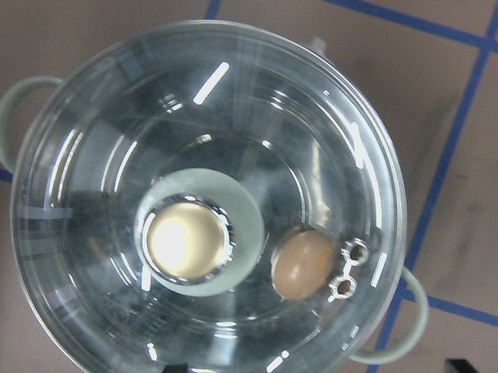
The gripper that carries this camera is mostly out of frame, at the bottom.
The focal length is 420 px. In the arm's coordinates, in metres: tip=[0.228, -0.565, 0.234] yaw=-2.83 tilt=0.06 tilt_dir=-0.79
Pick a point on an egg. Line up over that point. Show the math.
Egg: at (302, 261)
Spot straight below the gripper: (304, 285)
Gap right in the picture ≈ 0.000 m
Gap up in the picture ≈ 0.018 m
Picture right, in the arm's axes = (cos(yaw), sin(yaw)) = (cos(-2.83), sin(-2.83)) = (-0.952, -0.307)
Picture up, in the arm's axes = (-sin(yaw), cos(yaw)) = (0.307, -0.952)
Move = gap right · picture right + gap up · picture up = 0.000 · (-0.952, -0.307) + 0.018 · (0.307, -0.952) = (0.006, -0.017) m
Target = tip + move = (0.228, -0.565) + (0.006, -0.017) = (0.234, -0.582) m
Distance to move = √(0.006² + (-0.017)²) = 0.018 m
Already lined up (within 0.02 m)? 0.018 < 0.02, so yes
